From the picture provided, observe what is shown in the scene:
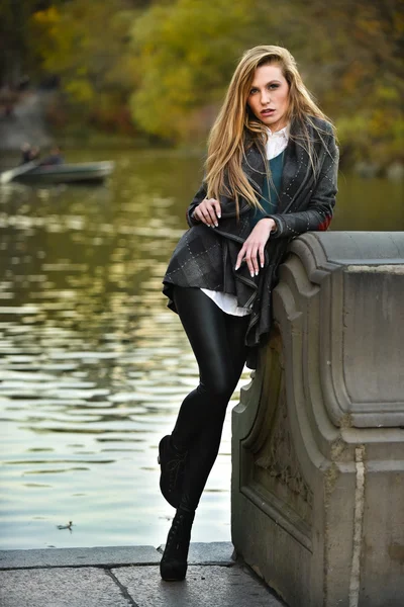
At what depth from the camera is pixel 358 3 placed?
4047 centimetres

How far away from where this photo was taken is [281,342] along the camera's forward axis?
4637 millimetres

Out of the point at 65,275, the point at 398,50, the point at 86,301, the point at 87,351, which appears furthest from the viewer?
the point at 398,50

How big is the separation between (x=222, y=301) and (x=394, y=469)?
0.89 meters

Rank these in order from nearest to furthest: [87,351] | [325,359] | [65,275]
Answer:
1. [325,359]
2. [87,351]
3. [65,275]

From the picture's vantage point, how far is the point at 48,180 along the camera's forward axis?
40.4 m

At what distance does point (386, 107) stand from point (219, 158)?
41.6 meters

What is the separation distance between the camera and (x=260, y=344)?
4.86 meters

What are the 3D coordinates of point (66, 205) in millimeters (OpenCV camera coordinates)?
(-3046, -2185, 32688)

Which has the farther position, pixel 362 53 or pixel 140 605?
pixel 362 53

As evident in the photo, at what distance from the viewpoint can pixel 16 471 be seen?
703 cm

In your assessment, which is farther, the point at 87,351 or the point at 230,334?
the point at 87,351

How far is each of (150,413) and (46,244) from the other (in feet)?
46.1

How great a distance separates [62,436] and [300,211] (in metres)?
3.42

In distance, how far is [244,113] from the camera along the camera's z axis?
4.86m

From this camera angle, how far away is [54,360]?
10.7 metres

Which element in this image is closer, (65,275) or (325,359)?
(325,359)

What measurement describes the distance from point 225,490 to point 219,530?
716 millimetres

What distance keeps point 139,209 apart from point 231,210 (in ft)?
87.2

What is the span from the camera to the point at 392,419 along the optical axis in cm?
418

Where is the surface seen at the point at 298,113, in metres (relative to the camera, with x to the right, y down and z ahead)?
(0.32, -0.63, 4.85)

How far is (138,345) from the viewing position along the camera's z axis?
1152 cm

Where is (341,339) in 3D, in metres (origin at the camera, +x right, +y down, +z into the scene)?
(0.40, 0.10, 4.19)
